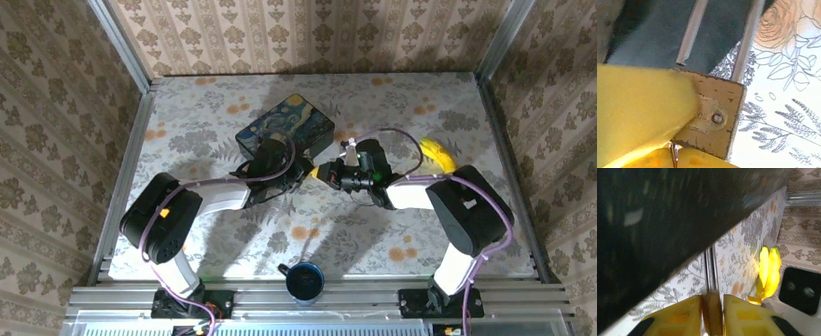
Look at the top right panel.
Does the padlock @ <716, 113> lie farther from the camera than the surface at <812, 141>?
no
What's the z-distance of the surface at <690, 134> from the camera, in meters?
0.10 m
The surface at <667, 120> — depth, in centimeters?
9 cm
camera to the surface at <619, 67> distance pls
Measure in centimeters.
8 cm
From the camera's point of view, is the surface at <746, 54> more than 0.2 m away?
no
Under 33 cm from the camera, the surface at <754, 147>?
yes
